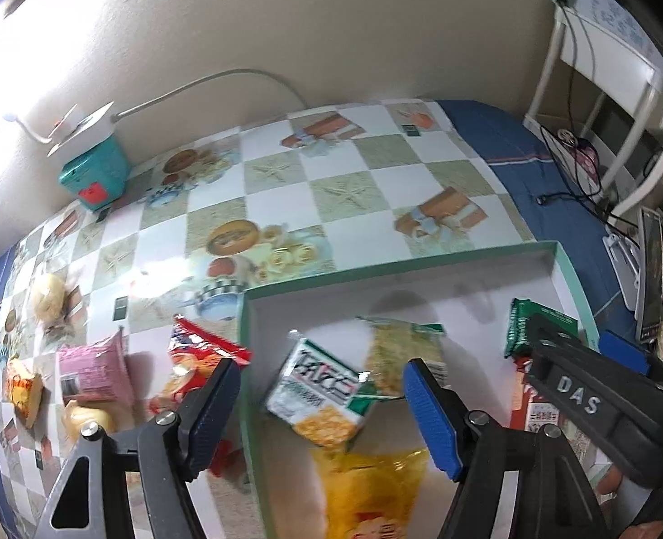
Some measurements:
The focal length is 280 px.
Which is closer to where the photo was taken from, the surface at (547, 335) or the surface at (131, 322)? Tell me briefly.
The surface at (547, 335).

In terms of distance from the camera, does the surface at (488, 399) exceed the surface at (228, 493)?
Yes.

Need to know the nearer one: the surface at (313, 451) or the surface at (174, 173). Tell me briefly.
The surface at (313, 451) is the nearer one.

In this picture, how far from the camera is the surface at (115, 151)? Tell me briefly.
Approximately 27.7 cm.

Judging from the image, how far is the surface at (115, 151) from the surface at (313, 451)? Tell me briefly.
Roughly 42.7 cm in a straight line.

